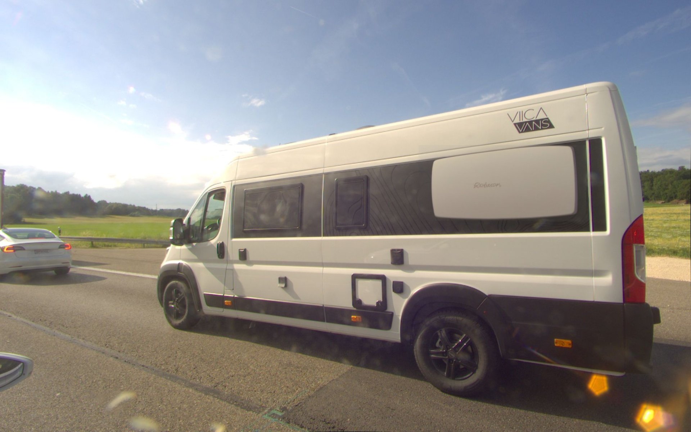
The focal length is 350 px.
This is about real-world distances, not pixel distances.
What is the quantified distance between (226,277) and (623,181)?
421 centimetres

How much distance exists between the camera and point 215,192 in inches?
196

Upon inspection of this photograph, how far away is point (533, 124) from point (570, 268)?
1.09m

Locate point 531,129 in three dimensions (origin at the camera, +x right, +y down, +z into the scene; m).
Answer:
(1.50, -0.72, 2.85)

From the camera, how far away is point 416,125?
340 centimetres

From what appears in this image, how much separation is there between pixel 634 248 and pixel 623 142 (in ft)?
2.38

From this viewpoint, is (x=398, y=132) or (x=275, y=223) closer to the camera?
(x=398, y=132)

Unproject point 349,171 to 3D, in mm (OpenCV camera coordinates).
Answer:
(35, -516, 3689)

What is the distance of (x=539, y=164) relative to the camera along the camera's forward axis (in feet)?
9.01

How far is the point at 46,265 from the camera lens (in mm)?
10179

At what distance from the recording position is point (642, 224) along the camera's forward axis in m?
2.41

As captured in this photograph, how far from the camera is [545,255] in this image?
2.71 m

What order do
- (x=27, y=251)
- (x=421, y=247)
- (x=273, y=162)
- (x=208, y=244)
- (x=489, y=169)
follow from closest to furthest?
(x=489, y=169) < (x=421, y=247) < (x=273, y=162) < (x=208, y=244) < (x=27, y=251)

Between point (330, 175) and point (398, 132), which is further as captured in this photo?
point (330, 175)

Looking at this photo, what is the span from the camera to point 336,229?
12.2 feet

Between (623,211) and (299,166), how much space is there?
300cm

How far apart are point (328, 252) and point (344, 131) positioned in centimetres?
122

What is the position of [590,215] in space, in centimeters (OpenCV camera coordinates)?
(176, -5, 255)

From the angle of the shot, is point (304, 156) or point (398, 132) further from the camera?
point (304, 156)

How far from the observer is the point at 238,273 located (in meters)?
4.49

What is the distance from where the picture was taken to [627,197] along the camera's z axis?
249 cm

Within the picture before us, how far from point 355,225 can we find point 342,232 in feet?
0.58

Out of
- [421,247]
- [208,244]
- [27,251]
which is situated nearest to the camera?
[421,247]
